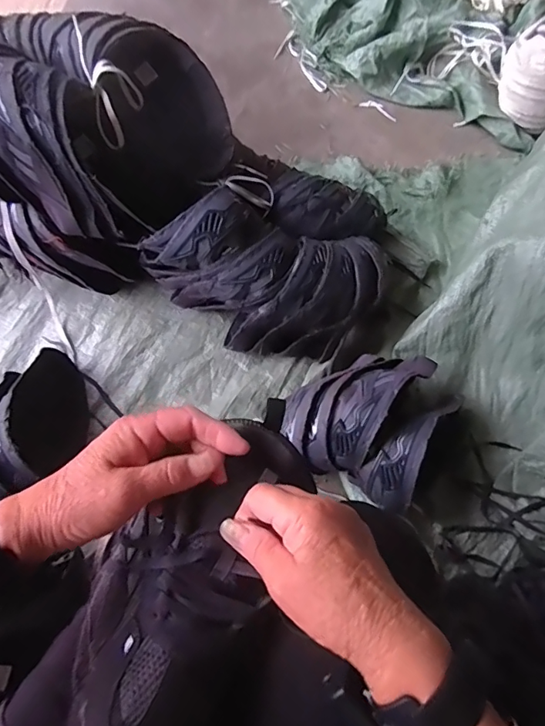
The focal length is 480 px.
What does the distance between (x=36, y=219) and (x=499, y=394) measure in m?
0.819

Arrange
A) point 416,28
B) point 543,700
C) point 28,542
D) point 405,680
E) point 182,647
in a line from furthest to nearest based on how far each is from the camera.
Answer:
point 416,28 > point 543,700 > point 182,647 > point 28,542 > point 405,680

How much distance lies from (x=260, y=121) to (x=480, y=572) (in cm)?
101.5

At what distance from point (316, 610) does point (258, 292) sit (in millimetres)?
547

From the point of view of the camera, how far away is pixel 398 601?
0.872ft

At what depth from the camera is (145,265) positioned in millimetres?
816

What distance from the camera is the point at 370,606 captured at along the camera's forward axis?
0.848 ft

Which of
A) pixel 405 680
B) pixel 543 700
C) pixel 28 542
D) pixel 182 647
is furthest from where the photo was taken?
pixel 543 700

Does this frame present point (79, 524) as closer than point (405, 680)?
No

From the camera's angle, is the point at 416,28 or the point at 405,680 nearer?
the point at 405,680

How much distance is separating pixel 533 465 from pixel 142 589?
26.71 inches

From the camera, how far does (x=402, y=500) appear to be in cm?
66.9

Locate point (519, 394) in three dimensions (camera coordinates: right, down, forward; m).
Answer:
(0.426, 0.054, 0.815)

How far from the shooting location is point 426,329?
0.817 metres

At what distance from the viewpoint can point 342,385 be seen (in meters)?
0.701

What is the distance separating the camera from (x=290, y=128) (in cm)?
109.7

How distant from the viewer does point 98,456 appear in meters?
0.299

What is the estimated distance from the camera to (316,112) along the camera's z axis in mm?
1128

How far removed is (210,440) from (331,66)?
115.3cm

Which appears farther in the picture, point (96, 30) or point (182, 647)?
point (96, 30)

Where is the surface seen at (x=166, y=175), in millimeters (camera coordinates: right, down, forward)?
(-175, -313, 782)

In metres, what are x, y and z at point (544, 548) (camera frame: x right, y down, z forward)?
(0.417, 0.283, 0.734)

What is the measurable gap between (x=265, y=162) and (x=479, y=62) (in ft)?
2.321
